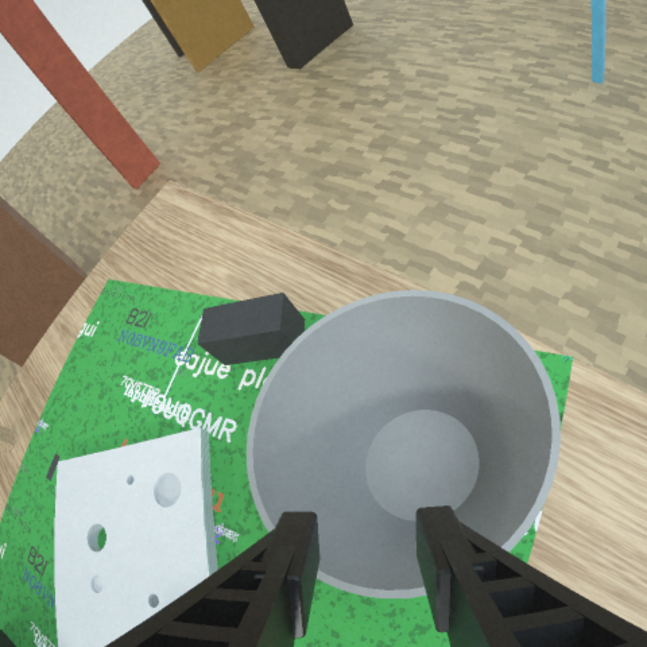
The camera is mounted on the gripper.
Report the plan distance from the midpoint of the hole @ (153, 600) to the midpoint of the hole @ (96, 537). 0.078 meters
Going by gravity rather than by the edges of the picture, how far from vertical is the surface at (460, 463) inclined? 90 degrees
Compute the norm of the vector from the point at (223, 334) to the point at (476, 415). 0.181 meters
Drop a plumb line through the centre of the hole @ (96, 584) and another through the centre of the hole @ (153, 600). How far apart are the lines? 0.061 meters
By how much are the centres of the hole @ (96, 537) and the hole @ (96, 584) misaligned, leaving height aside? 0.038 meters
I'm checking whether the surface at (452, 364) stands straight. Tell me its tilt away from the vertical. 28 degrees
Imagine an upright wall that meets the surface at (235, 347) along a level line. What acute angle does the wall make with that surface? 0 degrees
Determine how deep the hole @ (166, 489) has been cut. 0.004 meters
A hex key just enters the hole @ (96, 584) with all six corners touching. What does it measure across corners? 0.015 meters
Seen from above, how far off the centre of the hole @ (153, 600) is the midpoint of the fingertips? 0.208 meters
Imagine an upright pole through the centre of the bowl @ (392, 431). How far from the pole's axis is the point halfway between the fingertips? 0.056 meters
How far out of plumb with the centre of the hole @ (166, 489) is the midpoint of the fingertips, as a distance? 0.203 meters
